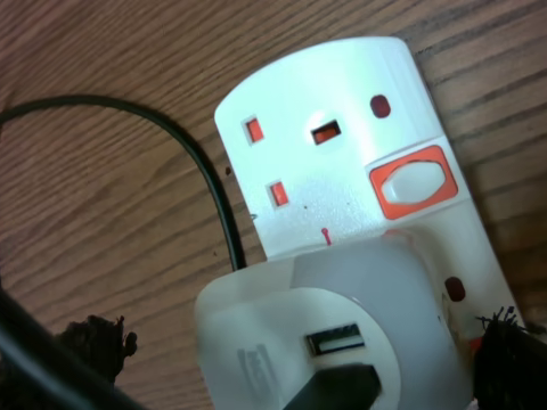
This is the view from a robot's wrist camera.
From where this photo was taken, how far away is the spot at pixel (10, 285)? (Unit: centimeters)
24.2 cm.
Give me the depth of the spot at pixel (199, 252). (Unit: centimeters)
16.9 cm.
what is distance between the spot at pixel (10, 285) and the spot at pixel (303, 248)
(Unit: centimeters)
21.6 cm.
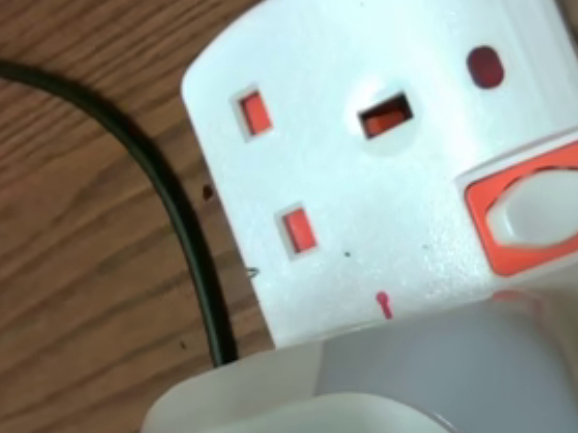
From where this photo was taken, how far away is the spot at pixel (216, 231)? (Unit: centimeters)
15.7 cm.
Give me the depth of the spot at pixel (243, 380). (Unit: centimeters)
9.1 cm.
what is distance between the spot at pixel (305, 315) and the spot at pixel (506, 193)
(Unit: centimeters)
4.0 cm.
